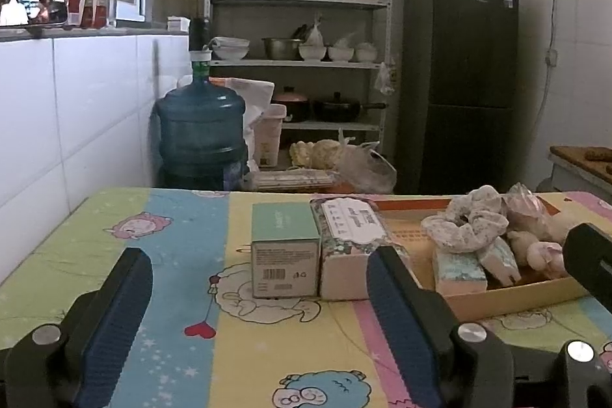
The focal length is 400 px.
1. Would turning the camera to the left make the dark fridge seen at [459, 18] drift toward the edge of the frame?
yes
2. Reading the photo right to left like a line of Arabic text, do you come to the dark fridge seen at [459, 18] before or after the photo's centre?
before
